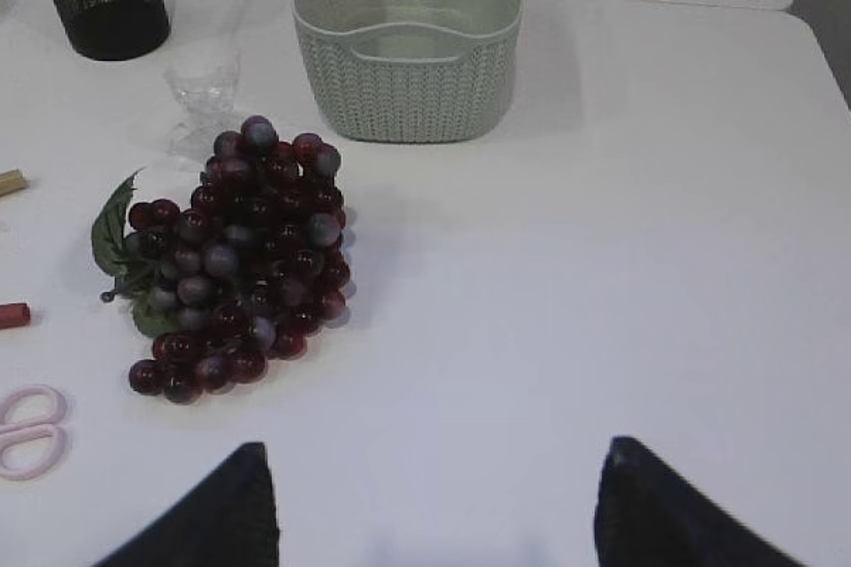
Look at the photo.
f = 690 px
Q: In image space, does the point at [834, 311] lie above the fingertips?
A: Yes.
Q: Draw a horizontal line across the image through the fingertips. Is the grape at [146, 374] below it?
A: No.
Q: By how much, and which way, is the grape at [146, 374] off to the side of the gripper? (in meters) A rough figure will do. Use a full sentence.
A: To line the gripper up with the grape at [146, 374], it needs to move 0.15 m to the left.
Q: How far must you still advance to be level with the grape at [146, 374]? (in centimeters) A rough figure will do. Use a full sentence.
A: Along where the gripper points, the separation between its tips and the grape at [146, 374] is 23 cm.
